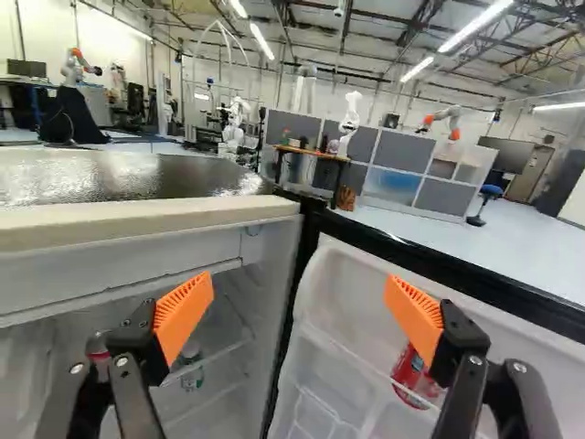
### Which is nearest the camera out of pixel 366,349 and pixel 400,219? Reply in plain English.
Of pixel 366,349 and pixel 400,219, the lower depth value goes to pixel 366,349.

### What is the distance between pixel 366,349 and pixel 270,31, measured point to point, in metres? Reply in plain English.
The distance separating pixel 366,349 and pixel 270,31 is roughly 8.71 m.

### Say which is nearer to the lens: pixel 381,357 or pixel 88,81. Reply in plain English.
In this photo, of pixel 381,357 and pixel 88,81, the one closer to the camera is pixel 381,357.

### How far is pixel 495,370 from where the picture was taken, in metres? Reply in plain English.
Pixel 495,370 has a depth from the camera of 0.10 m.

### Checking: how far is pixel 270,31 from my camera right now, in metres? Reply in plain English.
Pixel 270,31 sits 6.42 m from the camera.

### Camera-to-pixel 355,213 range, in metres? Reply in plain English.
Along the camera's viewing axis, pixel 355,213 is 3.19 m out.

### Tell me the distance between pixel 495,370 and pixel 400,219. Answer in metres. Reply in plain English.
Straight-line distance, pixel 495,370 to pixel 400,219: 3.51 m.

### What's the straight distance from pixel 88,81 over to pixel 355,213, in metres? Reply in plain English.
From pixel 88,81 to pixel 355,213 it is 6.65 m.

